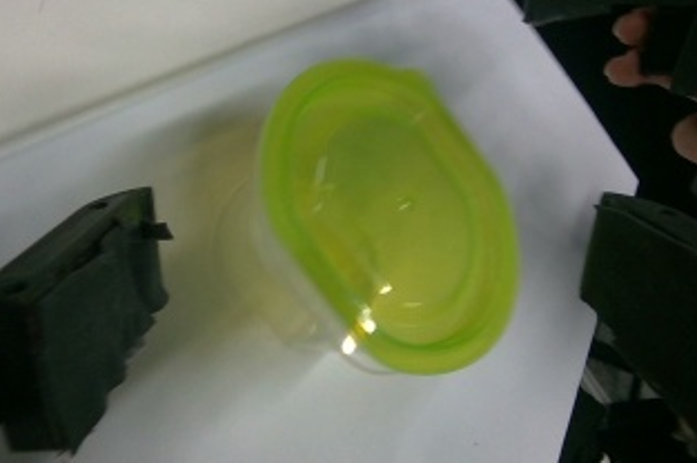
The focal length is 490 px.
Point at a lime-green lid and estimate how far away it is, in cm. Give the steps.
Location: (390, 214)
Edge pixels: (298, 78), (485, 349)
Span in pixels = sqrt((485 - 298)^2 + (349 - 78)^2) = 329 px
Actual span ≈ 10.1 cm
Depth = focal length * actual span / span in pixels = 490 * 10.1 / 329 = 15.0 cm
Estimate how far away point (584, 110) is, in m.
0.448
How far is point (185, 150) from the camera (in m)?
0.187
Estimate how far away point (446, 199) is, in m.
0.172
